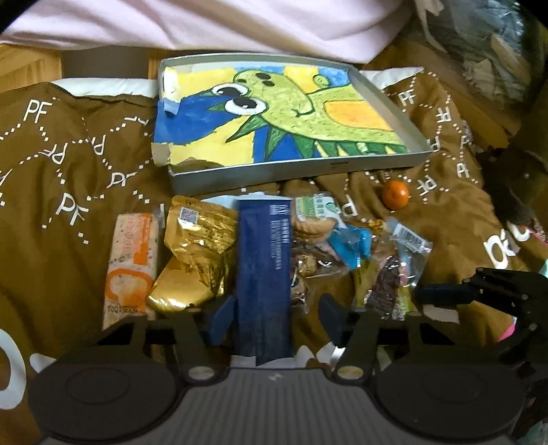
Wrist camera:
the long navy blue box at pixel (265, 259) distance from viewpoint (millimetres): 178
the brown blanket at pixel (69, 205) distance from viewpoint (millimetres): 167
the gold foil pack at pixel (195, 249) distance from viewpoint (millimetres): 167
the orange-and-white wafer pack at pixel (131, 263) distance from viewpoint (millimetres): 145
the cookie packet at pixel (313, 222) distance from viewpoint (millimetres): 211
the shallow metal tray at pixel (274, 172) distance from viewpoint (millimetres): 236
